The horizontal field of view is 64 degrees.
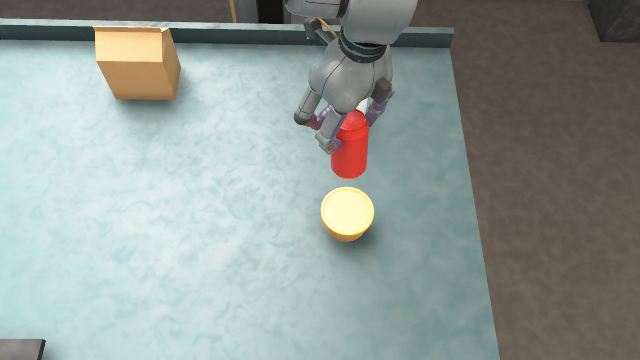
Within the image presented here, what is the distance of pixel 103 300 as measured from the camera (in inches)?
38.12

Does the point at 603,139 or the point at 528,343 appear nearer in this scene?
the point at 528,343

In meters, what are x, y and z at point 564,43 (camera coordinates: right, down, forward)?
(1.174, -0.656, 2.481)

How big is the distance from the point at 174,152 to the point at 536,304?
1.408 metres

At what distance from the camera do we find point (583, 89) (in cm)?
234.5

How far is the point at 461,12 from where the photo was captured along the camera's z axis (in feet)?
8.414

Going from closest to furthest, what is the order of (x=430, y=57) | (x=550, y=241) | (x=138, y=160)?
(x=138, y=160), (x=430, y=57), (x=550, y=241)

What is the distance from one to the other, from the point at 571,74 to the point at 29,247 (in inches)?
90.38

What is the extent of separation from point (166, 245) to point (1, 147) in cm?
44.9

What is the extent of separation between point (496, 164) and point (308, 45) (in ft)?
3.832

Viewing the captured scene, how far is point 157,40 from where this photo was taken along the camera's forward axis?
42.49 inches

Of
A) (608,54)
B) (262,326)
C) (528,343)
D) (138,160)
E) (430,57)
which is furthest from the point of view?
(608,54)

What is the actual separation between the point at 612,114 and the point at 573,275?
821 mm

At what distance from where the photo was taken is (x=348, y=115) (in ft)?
2.580

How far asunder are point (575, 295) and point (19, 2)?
2.789 meters

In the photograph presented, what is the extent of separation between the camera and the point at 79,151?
112.5 centimetres

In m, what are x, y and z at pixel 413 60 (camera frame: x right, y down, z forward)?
(0.231, -0.296, 1.278)

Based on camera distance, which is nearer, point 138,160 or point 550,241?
point 138,160

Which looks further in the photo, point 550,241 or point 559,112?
point 559,112

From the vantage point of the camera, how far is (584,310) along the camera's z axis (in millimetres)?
1849

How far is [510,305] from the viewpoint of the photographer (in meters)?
1.850

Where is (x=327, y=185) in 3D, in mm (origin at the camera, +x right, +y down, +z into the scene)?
(16, 12, 1100)

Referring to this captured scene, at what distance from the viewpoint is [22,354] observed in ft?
2.871
